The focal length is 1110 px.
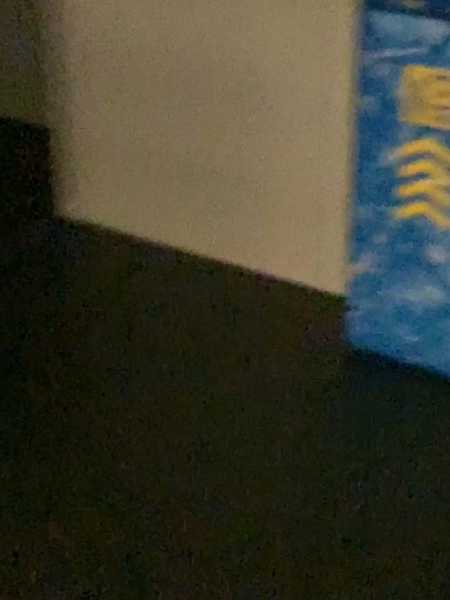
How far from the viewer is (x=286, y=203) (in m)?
2.94

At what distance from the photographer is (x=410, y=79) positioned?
2.33 meters

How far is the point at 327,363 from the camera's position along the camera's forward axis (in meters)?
2.68

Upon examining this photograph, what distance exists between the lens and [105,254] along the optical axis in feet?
10.4

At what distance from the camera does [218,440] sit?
2.40m

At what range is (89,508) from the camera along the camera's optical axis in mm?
2206

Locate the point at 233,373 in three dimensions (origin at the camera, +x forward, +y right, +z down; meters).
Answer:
(2.63, 0.02, 0.17)

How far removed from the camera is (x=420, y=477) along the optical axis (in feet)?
7.50

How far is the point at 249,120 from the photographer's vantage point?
290cm

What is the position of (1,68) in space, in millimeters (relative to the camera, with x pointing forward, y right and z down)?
(4092, -820, -849)

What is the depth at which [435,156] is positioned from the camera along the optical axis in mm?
2378
